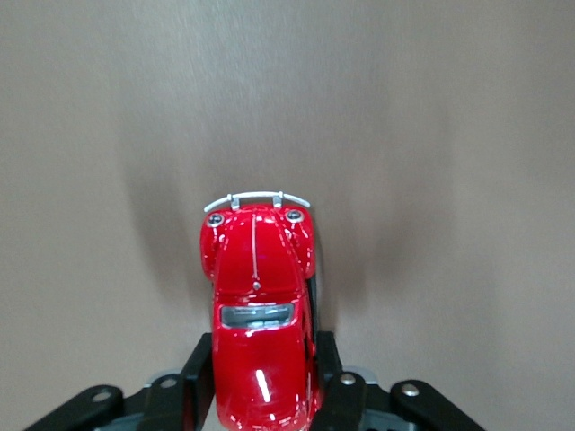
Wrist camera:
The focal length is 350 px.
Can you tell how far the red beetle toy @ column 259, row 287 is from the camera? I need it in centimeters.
12.9 centimetres
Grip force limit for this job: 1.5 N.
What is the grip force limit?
The grip force limit is 1.5 N.
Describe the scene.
A shiny red toy car with a silver front bumper sits between the black fingers of a gripper at the bottom of the view. Behind it is a plain grey-beige surface with soft shadows. Nothing else is in view.
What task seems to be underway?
The gripper seems to be picking up or holding a small red toy car.
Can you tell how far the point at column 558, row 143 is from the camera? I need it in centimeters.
14.2 centimetres
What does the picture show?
The picture shows a red toy car between two black gripper fingers against a plain greyish surface.
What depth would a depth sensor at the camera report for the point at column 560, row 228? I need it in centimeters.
14.8 centimetres
